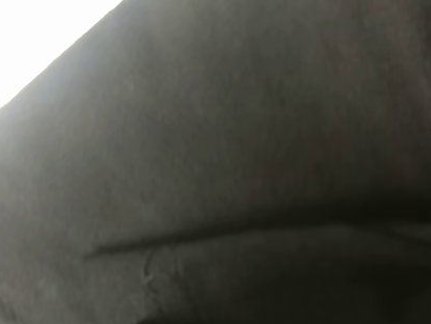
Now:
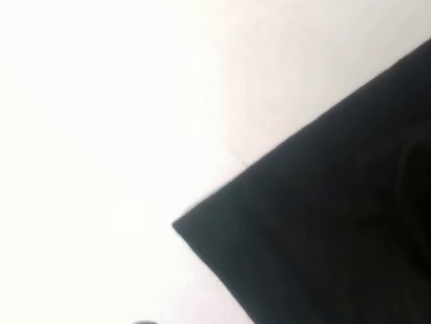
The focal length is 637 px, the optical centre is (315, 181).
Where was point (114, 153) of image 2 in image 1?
out of view
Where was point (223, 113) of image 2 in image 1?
out of view
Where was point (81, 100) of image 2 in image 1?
out of view
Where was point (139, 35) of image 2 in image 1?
out of view
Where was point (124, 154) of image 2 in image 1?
out of view
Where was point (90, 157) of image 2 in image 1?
out of view
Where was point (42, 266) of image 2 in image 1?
out of view
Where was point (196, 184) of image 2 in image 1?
out of view
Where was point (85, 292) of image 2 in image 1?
out of view
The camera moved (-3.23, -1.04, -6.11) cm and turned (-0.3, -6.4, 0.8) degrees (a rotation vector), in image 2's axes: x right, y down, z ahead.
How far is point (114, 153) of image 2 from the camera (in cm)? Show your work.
Match in image 1: out of view, so can't triangulate
Depth by eye ≈ 17.6 cm
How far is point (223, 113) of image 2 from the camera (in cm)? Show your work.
Match in image 1: out of view, so can't triangulate
Depth by eye ≈ 17.1 cm
